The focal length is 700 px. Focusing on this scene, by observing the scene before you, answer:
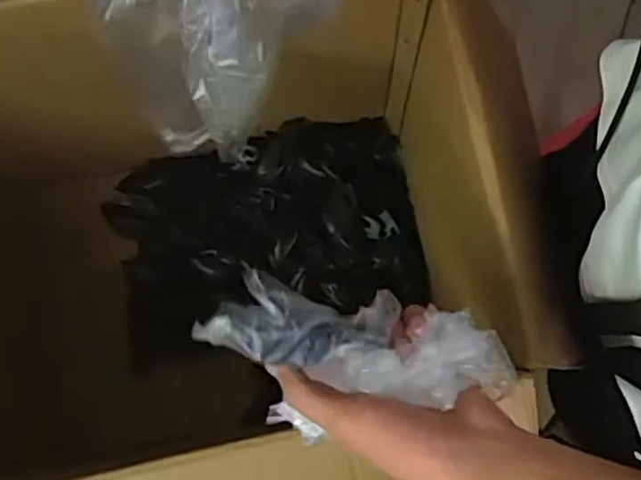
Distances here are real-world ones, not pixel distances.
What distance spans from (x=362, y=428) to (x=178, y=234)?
0.58m

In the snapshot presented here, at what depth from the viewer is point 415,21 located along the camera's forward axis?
64.8 centimetres

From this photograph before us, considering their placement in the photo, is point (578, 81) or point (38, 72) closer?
point (38, 72)

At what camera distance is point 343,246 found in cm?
86.7

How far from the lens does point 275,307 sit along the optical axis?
14.01 inches

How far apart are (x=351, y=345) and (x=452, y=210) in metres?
0.39

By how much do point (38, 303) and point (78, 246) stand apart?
8.4 cm

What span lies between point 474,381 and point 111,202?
2.128ft

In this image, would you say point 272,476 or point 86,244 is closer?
point 272,476

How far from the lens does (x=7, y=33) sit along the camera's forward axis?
593 mm

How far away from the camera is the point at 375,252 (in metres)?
0.87

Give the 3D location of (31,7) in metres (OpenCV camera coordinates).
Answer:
(-0.229, -0.185, 0.572)

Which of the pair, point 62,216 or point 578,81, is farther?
point 578,81

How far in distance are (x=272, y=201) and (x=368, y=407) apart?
0.54 m

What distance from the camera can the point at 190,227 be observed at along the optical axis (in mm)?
904

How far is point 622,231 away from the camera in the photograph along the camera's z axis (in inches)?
16.02

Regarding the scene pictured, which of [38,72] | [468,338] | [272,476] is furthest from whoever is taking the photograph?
[38,72]

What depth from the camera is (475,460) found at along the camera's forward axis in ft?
1.17

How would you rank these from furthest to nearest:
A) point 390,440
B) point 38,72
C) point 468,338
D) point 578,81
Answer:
point 578,81
point 38,72
point 468,338
point 390,440

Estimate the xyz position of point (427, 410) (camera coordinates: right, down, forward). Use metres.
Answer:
(0.058, 0.093, 0.379)

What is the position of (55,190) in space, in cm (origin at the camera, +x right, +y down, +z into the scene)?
(-32.4, -6.1, 87.9)

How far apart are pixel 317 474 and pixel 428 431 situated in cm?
18.5

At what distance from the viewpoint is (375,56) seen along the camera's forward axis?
32.94 inches
